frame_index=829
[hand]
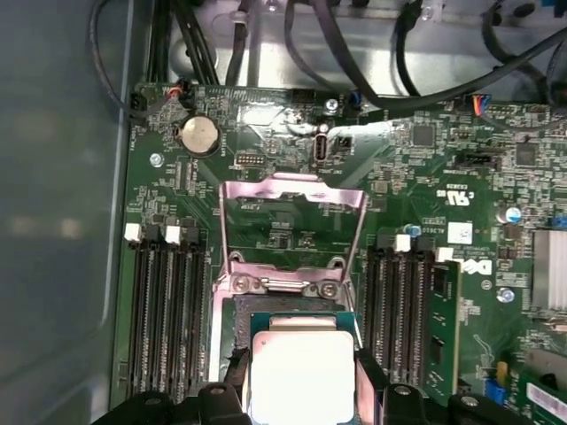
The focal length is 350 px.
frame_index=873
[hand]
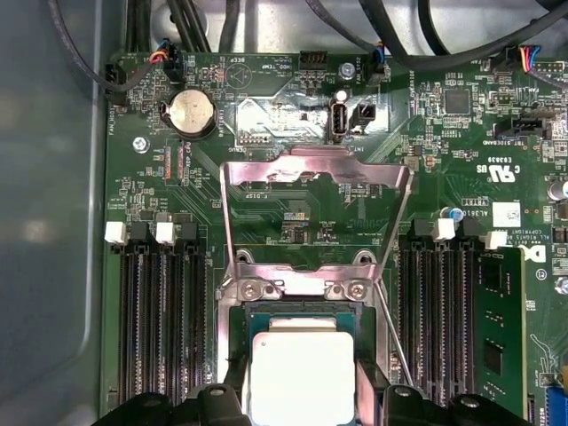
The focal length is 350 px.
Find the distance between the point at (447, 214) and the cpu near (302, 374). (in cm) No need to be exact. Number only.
10
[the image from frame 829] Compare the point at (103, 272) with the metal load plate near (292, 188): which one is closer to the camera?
metal load plate near (292, 188)
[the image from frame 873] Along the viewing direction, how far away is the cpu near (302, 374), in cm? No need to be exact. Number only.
14
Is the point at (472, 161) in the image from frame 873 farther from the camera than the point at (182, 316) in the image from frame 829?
nope
